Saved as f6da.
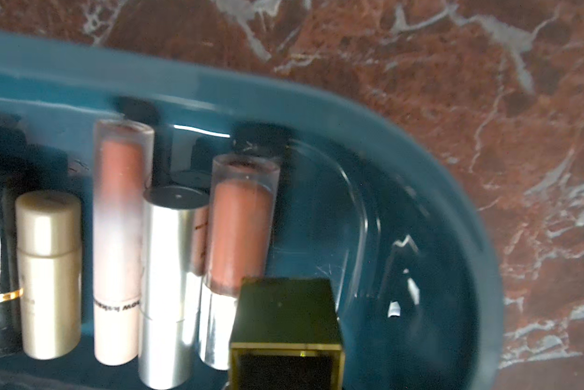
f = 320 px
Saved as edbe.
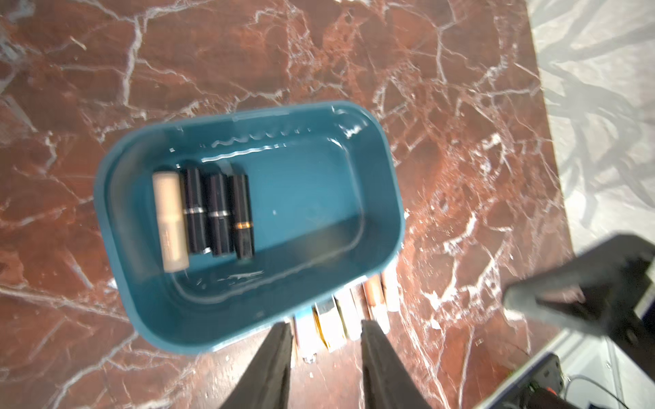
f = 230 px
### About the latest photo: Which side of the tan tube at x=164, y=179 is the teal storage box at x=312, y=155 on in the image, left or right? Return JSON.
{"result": "right"}

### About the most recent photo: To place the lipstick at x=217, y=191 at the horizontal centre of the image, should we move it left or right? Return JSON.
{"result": "right"}

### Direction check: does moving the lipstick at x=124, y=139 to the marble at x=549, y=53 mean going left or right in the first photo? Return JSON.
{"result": "right"}

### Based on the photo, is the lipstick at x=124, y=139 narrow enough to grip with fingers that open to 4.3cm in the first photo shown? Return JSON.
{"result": true}

